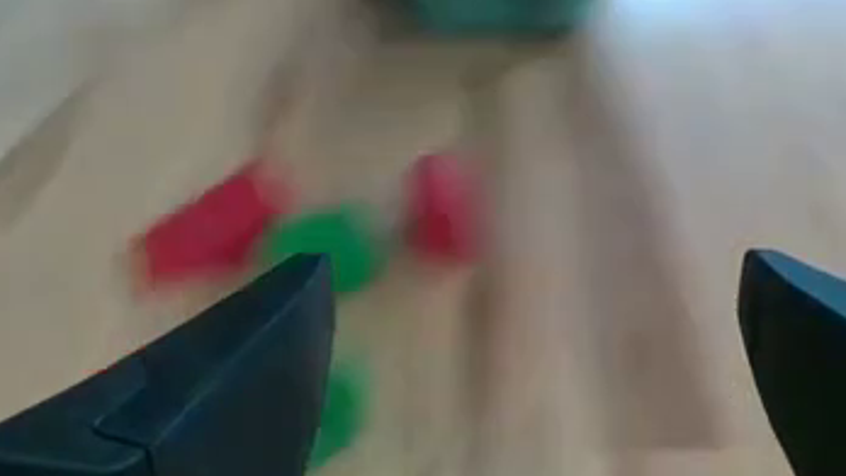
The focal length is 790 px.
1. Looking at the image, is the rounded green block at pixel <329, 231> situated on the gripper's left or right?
Left.
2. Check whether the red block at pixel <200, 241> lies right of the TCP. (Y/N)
N.
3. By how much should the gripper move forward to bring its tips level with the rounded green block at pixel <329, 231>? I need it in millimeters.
Approximately 174 mm.
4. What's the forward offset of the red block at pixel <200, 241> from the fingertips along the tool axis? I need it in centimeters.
Approximately 17.7 cm.
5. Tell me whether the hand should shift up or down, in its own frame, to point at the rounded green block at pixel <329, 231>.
Down.
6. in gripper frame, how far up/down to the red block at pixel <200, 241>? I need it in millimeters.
Down: 85 mm.
